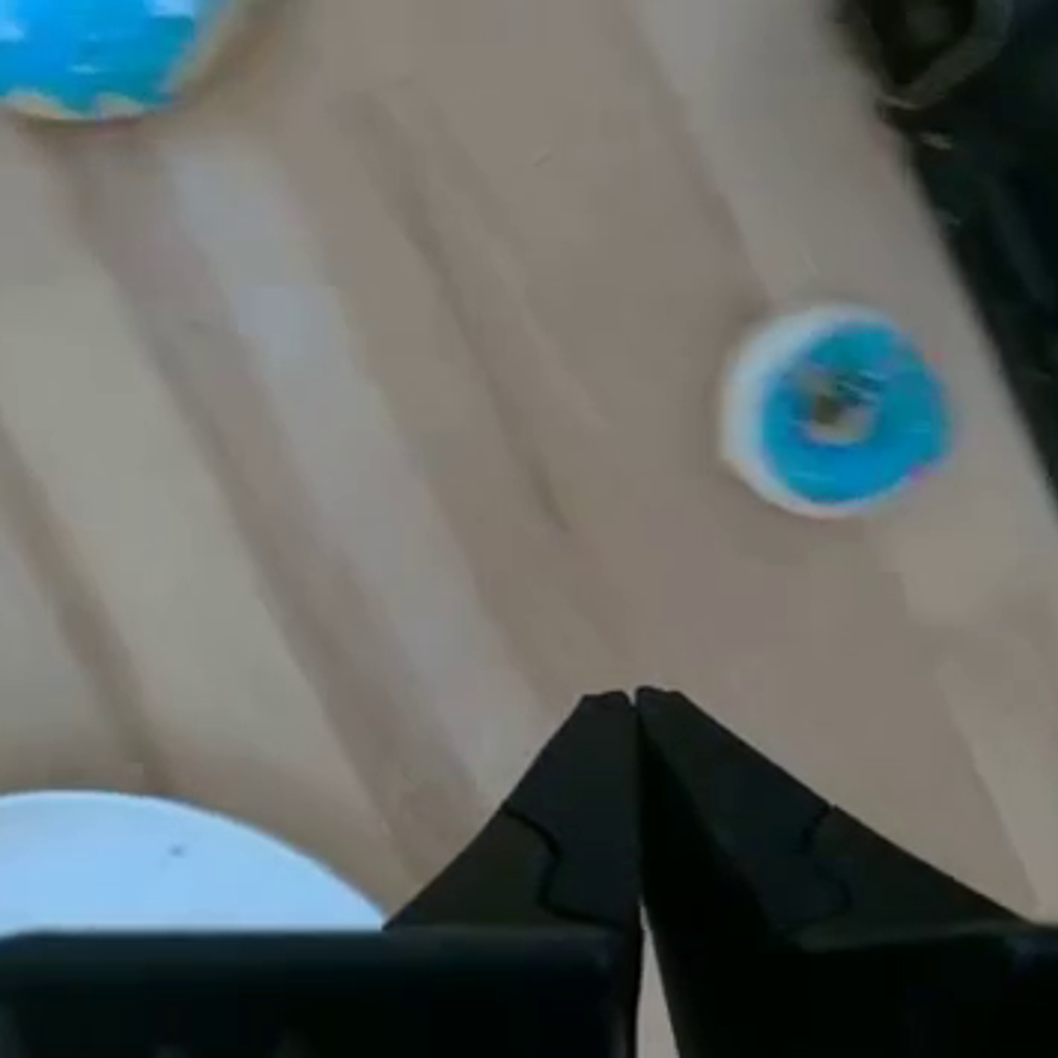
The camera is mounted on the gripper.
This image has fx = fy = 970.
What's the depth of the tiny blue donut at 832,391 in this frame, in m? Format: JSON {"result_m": 0.222}
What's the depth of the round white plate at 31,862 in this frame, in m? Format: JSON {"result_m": 0.231}
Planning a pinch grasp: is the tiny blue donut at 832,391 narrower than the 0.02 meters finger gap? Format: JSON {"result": false}
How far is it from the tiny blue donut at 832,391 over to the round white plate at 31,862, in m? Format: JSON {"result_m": 0.221}
